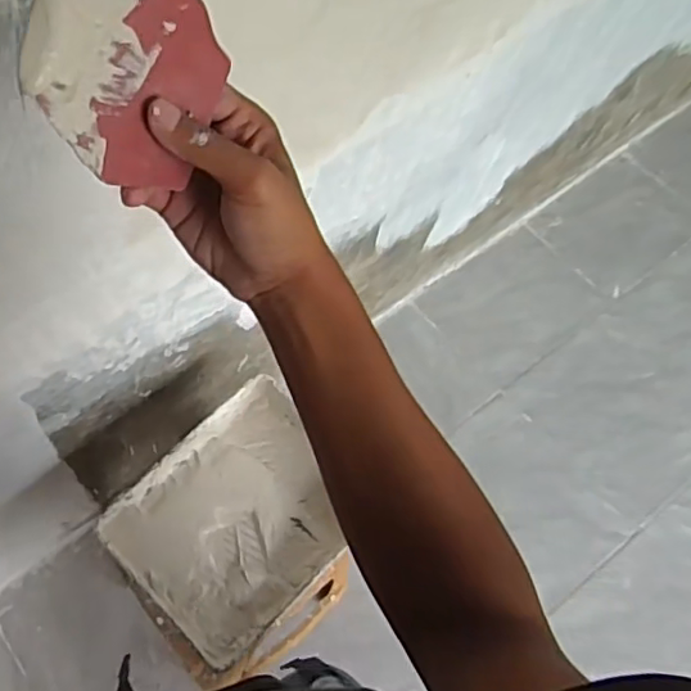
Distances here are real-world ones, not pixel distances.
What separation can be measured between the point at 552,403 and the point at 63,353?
1.15 metres

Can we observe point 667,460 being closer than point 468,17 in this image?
No

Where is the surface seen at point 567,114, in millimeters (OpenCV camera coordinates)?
(397, -439, 1492)

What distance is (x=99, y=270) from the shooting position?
2.523 feet

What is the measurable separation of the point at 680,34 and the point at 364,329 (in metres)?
1.44

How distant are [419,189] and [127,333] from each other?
1.901 ft

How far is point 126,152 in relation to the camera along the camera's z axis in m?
0.33

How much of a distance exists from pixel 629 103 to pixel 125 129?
1646mm

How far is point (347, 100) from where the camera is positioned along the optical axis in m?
0.85

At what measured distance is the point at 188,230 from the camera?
39.0 centimetres

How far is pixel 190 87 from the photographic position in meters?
0.35

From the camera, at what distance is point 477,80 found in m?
1.05

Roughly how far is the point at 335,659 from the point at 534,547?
1.934 ft

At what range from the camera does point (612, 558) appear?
1590mm

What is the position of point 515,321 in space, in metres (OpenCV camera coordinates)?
(0.389, -0.059, 1.889)

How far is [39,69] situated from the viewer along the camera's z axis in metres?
0.29

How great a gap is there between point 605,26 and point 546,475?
0.88 m

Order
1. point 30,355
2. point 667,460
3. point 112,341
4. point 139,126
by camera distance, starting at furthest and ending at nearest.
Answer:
1. point 667,460
2. point 112,341
3. point 30,355
4. point 139,126

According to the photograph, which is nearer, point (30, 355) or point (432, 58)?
point (30, 355)

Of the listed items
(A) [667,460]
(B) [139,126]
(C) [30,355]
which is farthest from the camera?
(A) [667,460]

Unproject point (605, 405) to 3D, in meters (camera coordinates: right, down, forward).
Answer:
(0.534, 0.129, 1.705)

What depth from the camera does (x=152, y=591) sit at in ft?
3.13

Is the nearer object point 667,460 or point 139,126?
point 139,126
